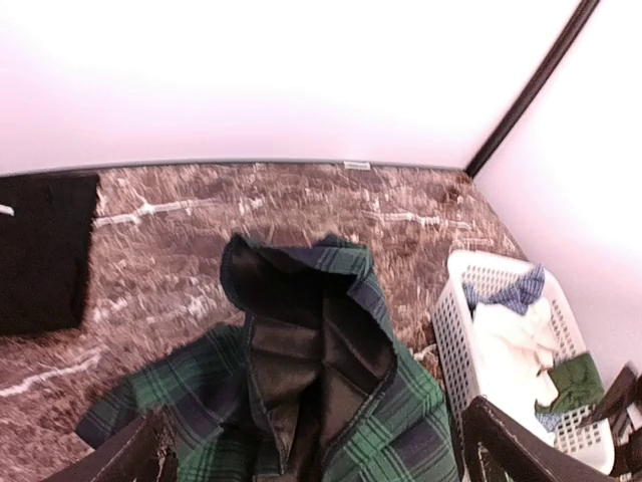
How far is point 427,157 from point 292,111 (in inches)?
15.30

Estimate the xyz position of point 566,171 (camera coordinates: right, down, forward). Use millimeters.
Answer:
(599, -167, 647)

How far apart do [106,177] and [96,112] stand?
0.317ft

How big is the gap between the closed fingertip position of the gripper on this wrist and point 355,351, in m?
0.17

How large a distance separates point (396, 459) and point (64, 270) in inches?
14.98

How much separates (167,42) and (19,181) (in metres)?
0.29

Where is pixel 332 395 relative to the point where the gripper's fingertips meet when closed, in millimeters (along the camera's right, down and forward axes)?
(13, 60, 148)

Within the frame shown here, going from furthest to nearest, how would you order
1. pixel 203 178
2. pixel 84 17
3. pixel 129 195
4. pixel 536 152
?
1. pixel 536 152
2. pixel 203 178
3. pixel 129 195
4. pixel 84 17

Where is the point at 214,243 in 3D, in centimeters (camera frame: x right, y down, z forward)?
(-12.8, 0.2, 43.7)

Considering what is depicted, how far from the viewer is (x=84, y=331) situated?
306mm

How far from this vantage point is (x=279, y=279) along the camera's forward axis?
0.928ft

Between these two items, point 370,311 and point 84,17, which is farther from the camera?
point 84,17

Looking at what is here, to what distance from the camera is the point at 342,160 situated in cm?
68.0

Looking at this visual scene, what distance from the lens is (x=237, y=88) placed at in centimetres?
47.1

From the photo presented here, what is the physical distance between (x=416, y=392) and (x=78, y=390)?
1.072 feet

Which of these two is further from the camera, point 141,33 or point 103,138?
point 103,138

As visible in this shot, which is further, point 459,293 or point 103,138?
point 103,138

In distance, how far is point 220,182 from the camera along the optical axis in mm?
509

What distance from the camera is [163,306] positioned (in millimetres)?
359

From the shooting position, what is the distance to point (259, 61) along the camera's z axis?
0.45 metres

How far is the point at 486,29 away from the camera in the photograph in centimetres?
51.5

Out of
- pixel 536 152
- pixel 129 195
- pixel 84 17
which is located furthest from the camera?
pixel 536 152

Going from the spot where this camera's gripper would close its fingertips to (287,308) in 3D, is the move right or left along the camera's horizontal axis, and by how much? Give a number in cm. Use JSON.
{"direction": "left", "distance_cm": 2.2}

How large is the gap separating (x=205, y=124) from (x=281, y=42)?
172mm

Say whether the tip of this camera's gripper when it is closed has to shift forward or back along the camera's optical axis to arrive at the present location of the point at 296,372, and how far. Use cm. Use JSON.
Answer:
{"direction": "forward", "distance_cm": 15.4}

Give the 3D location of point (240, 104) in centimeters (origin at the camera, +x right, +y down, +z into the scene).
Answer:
(-11.1, -21.2, 49.6)

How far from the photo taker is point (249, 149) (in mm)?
574
